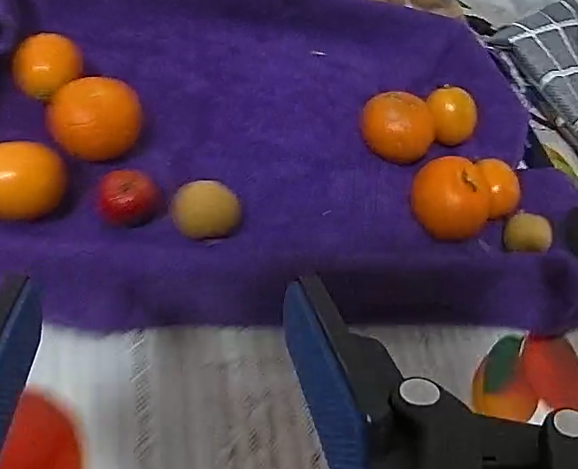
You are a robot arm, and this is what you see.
How far does the camera sit from the small tan fruit at <204, 208>, in cm? It may not be in the frame, in which case answer "n/a".
=> 21.6cm
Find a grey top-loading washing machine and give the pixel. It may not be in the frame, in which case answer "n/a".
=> n/a
Please tell me the depth of the small red fruit at <126, 198> as seen from the camera. (Unit: cm)
It may not be in the frame, in which case answer "n/a".
=> 20.8cm
At which pixel can you see a purple towel, and how far away, in cm? It may not be in the frame, in which case answer "n/a".
=> <260, 57>, 31.9cm
Does this frame include the small yellowish fruit?
=> yes
